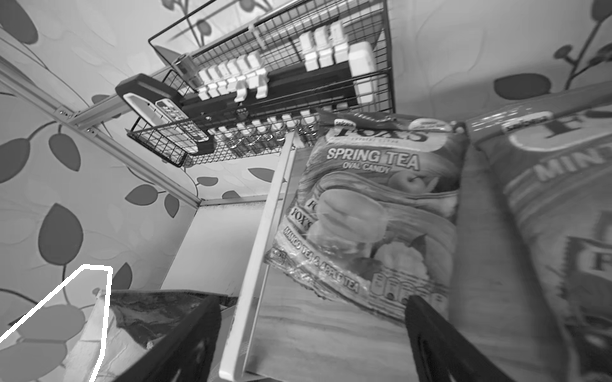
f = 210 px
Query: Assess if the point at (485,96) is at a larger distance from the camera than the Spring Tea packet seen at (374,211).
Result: Yes
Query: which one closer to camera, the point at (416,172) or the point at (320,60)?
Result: The point at (416,172)
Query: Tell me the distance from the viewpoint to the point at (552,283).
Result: 94mm
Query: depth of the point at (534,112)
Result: 138mm
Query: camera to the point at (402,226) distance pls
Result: 133mm
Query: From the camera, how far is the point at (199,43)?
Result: 373mm
